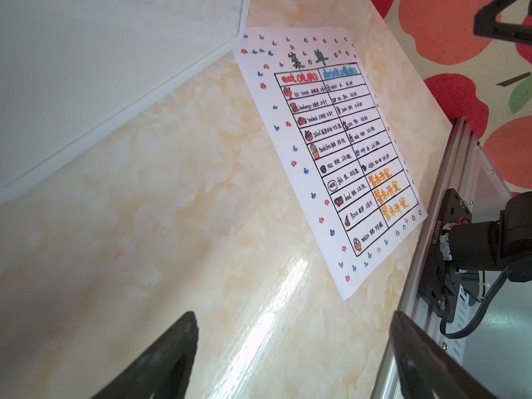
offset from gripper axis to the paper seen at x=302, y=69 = 10 millimetres right, then 93 millimetres up
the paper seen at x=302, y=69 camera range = 279 millimetres
